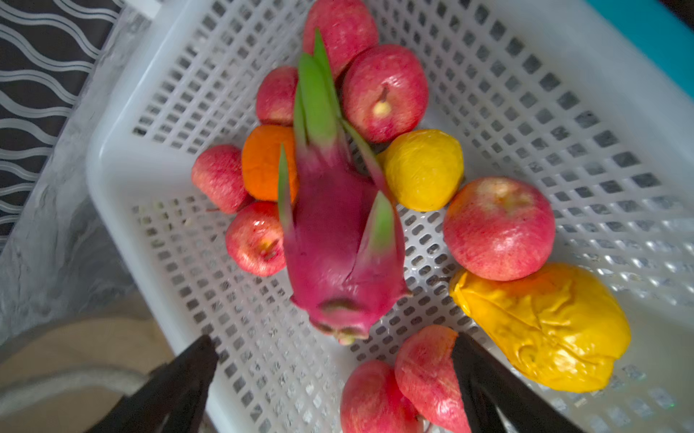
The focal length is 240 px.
Measured from the camera, the lemon at [424, 169] is 15.0 centimeters away.
The distance of the pink dragon fruit at [334, 240] from the lemon at [424, 169] is about 7.0 centimeters.
From the lens, the pink dragon fruit at [334, 240] is about 13.6 centimeters away.
Between the spot at [237, 269] and the white basket at [563, 112], the one that lies farther from the camera is the spot at [237, 269].
From the camera's viewpoint, the closer of the spot at [232, 228] and the spot at [327, 190] is the spot at [327, 190].
Of the spot at [301, 226] and the spot at [317, 397], the shallower in depth is the spot at [301, 226].
The spot at [273, 187] appears at a camera distance of 17.8 centimeters.
The depth of the spot at [317, 88] is 15.5 centimeters.
